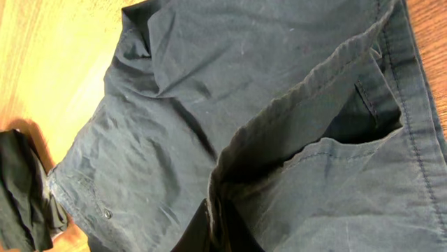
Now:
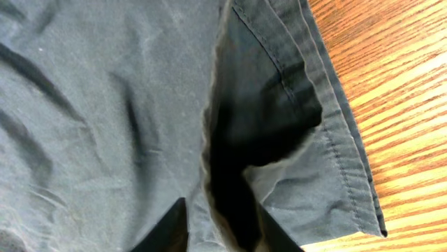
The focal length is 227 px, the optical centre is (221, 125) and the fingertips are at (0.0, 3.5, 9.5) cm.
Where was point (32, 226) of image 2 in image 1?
[149, 234]
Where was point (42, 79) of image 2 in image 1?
[201, 133]
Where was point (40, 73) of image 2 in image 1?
[201, 129]
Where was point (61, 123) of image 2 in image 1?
[203, 164]
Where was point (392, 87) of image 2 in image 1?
out of view
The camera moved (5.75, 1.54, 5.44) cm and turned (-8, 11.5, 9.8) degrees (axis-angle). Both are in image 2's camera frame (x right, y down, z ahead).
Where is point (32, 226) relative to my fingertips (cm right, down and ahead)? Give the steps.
Same point in image 1: (149, 234)
Lens distortion: small
With the camera's turn undone = (149, 234) rotated by (8, -11.5, -9.8) degrees = (119, 218)
Shift in x = 119 - 32 = 87 px
Pixels from centre = 119 - 221 = -102 px
Depth = (focal length * move right - pixels from centre * move ahead) / shift = (227 * 5.75 - (-102) * 5.44) / 87 = (1305.25 - (-554.88)) / 87 = 1860.13 / 87 = 21.4 cm
Right of the camera: about -18.0 cm
Down from the camera: about 9.6 cm
Offset = (right, down, depth) - fingertips = (-18.0, 9.6, 21.4) - (0.0, 3.5, 9.5) = (-18.0, 6.1, 11.9) cm
Between the fingers? no
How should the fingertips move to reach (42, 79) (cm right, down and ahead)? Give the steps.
Same point in image 1: (201, 133)
Lens distortion: small
With the camera's turn undone = (201, 133) rotated by (8, -11.5, -9.8) degrees = (153, 108)
Shift in x = 153 - 42 = 111 px
Pixels from centre = 153 - 221 = -68 px
Depth = (focal length * move right - pixels from centre * move ahead) / shift = (227 * 5.75 - (-68) * 5.44) / 111 = (1305.25 - (-369.92)) / 111 = 1675.17 / 111 = 15.1 cm
Right of the camera = (x - centre x) * depth / focal length = (42 - 221) * 15.1 / 227 = -11.9 cm
Down from the camera = (y - centre y) * depth / focal length = (79 - 125) * 15.1 / 227 = -3.1 cm
Offset = (right, down, depth) - fingertips = (-11.9, -3.1, 15.1) - (0.0, 3.5, 9.5) = (-11.9, -6.6, 5.6) cm
Between the fingers? no
